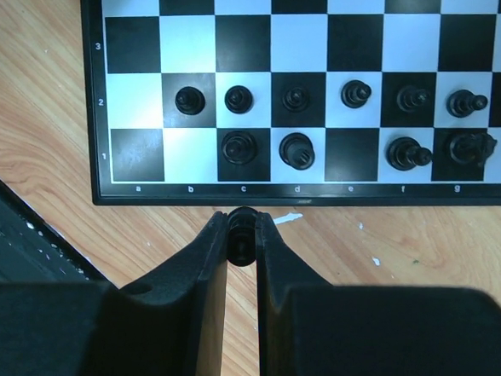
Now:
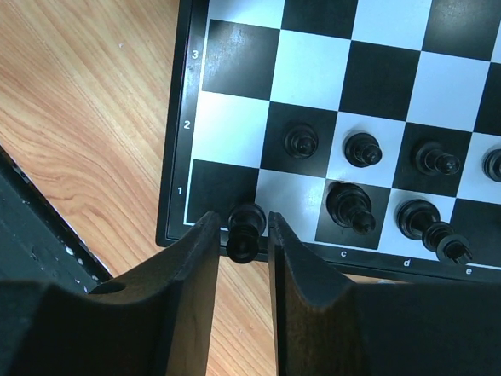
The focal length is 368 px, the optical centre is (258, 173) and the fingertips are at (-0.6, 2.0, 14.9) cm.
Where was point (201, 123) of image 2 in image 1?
[112, 99]
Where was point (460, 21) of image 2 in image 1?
out of view
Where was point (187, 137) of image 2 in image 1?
[102, 112]
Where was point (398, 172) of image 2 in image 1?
[273, 114]
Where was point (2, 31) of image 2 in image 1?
out of view
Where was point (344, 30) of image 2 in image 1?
[208, 8]
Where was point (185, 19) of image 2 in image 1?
[86, 19]
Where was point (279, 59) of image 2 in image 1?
[163, 39]
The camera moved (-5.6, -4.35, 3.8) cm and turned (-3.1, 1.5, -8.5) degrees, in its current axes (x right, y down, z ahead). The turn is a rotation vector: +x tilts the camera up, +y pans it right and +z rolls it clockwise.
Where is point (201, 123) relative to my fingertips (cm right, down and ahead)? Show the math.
Match in image 1: (112, 99)
Lens distortion: small
With the camera's turn undone = (112, 99) rotated by (3.1, -1.5, 8.5) degrees = (113, 55)
Parallax in x = 113 - 201 = -88 px
Pixels from centre = 113 - 258 = -145 px
Depth = (focal length * move right - pixels from centre * move ahead) / parallax = (368 * (-5.6) - (-145) * 3.8) / (-88) = (-2060.8 - (-551)) / (-88) = -1509.8 / (-88) = 17.2 cm
Right of the camera = (x - centre x) * depth / focal length = (201 - 258) * 17.2 / 368 = -2.7 cm
Down from the camera = (y - centre y) * depth / focal length = (123 - 173) * 17.2 / 368 = -2.3 cm
Offset = (right, down, depth) - fingertips = (-2.7, -2.3, 17.2) - (-0.6, 2.0, 14.9) = (-2.1, -4.3, 2.3) cm
Between the fingers? no
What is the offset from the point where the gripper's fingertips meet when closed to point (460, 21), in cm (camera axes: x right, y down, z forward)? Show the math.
Match in image 1: out of view, so can't triangulate
Depth by eye ≈ 15.8 cm
Right of the camera = (x - centre x) * depth / focal length = (460 - 258) * 15.8 / 368 = 8.7 cm
Down from the camera = (y - centre y) * depth / focal length = (21 - 173) * 15.8 / 368 = -6.5 cm
Offset = (right, down, depth) - fingertips = (8.7, -6.5, 15.8) - (-0.6, 2.0, 14.9) = (9.3, -8.5, 0.9) cm
Between the fingers? no
